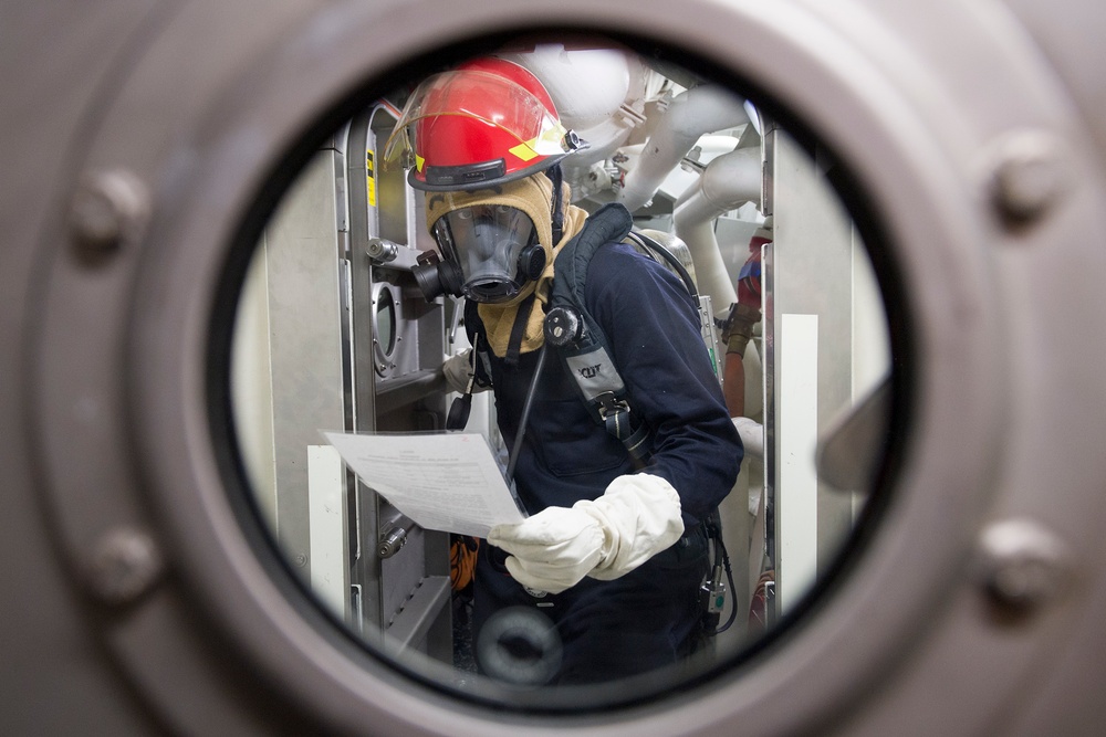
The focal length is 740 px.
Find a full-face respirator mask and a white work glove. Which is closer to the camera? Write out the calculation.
Full-face respirator mask: at (481, 254), depth ≈ 130.0 cm
White work glove: at (594, 535), depth ≈ 105.8 cm
Compare the depths: 105.8 < 130.0
Closer: white work glove
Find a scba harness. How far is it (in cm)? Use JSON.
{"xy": [590, 335], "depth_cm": 125.2}
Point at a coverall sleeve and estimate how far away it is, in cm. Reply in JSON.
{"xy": [667, 375], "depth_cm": 119.6}
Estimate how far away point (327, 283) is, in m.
1.259
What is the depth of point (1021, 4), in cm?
49.9
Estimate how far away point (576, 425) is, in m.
1.340
